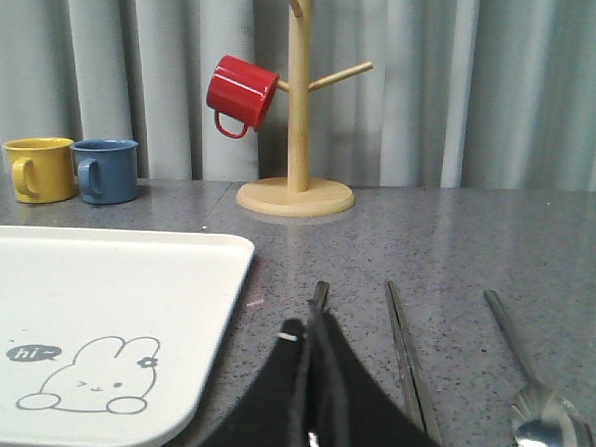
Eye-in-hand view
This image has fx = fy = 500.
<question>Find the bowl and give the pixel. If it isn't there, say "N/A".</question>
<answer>N/A</answer>
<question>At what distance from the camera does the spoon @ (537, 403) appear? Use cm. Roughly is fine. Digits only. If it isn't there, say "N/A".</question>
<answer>27</answer>
